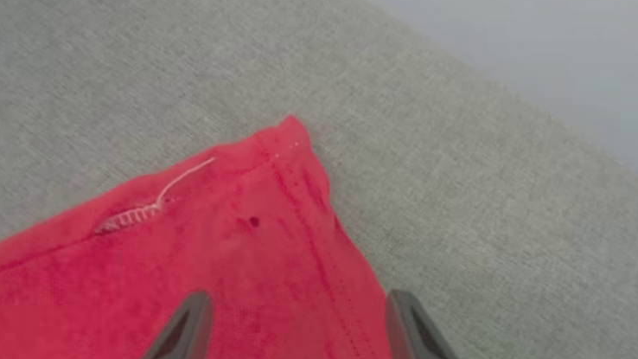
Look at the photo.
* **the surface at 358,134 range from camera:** 192 mm
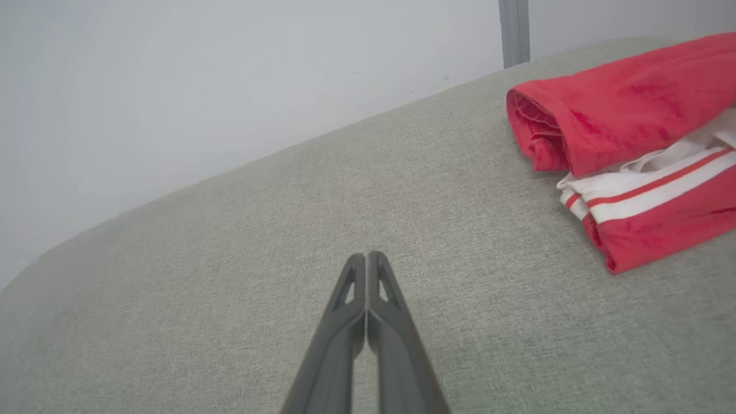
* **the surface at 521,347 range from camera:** 150 mm
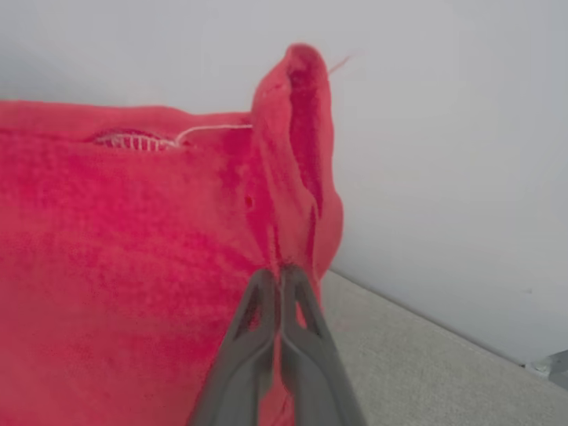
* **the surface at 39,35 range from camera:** 426 mm
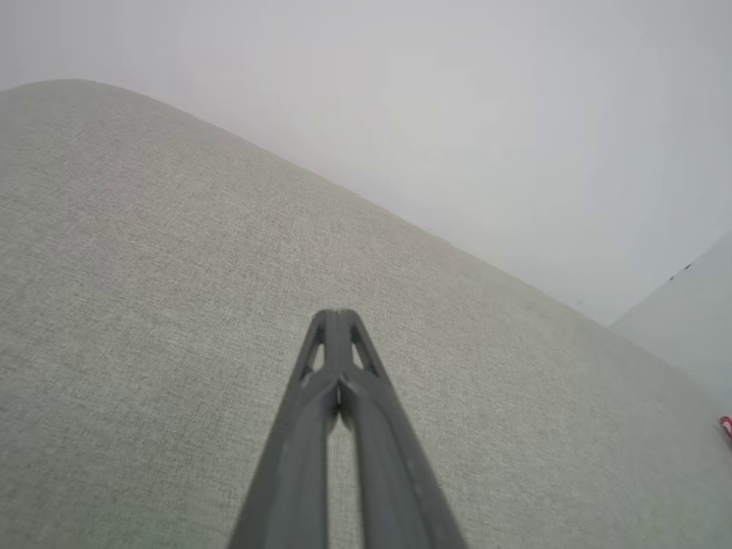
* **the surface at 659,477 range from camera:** 330 mm
